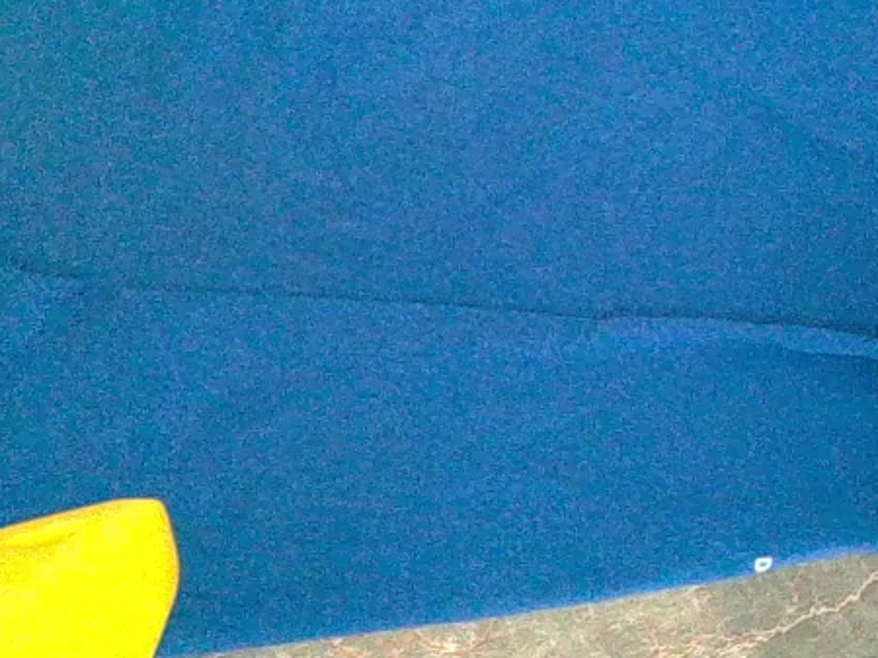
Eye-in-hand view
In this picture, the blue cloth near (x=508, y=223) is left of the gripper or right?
left
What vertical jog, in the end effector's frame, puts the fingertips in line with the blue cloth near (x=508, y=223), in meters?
0.066 down
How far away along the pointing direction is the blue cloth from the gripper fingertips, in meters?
0.226
